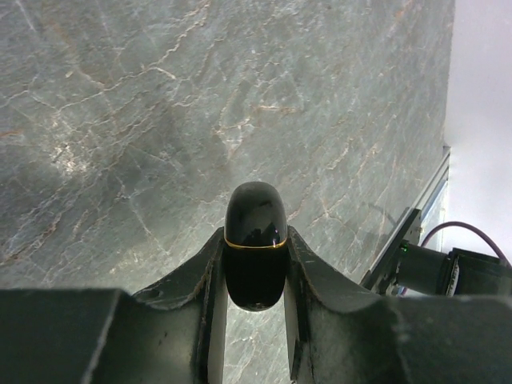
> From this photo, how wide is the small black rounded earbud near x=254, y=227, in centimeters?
approximately 2.1 centimeters
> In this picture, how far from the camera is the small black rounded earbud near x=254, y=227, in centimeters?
approximately 10.6 centimeters
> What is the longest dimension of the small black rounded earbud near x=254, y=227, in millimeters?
approximately 47 millimeters
